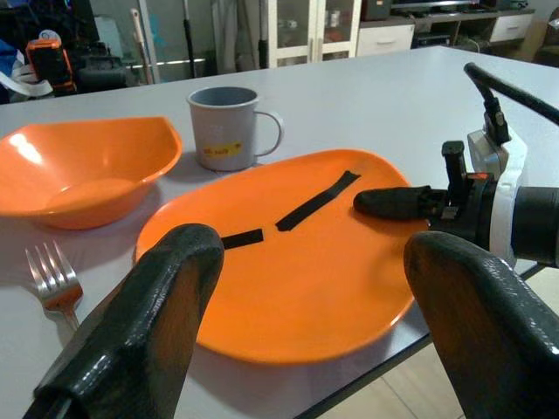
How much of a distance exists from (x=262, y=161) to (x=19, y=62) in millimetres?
679

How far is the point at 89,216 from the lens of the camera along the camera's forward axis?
11.29 inches

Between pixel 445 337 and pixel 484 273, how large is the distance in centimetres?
2.2

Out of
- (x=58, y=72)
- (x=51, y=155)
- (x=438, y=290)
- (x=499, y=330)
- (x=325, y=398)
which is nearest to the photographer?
(x=499, y=330)

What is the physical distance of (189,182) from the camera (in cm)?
39.1

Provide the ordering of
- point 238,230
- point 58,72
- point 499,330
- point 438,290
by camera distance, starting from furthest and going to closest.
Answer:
point 58,72 > point 238,230 > point 438,290 > point 499,330

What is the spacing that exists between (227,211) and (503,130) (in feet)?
0.722

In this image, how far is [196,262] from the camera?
81 millimetres

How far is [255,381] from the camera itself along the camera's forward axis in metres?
0.202

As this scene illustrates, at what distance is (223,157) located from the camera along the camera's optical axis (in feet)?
1.305

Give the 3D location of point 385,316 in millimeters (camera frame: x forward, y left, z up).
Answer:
(209, -60, -62)

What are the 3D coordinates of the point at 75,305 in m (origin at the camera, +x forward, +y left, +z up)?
(0.247, 0.145, -0.066)

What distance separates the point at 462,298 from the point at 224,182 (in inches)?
11.58

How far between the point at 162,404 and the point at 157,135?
35.5 centimetres

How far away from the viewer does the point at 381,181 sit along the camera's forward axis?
1.035ft

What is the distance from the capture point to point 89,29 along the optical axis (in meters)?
1.014

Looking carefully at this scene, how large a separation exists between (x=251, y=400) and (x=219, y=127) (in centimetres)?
27.0

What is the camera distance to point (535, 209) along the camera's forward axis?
0.653ft

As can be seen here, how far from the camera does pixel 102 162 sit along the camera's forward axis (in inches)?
15.23

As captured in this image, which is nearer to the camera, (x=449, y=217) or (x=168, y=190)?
(x=449, y=217)

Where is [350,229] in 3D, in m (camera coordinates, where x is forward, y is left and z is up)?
(0.281, -0.053, -0.014)

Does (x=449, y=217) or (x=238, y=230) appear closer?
(x=449, y=217)

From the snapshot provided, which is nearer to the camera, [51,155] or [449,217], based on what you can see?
[449,217]
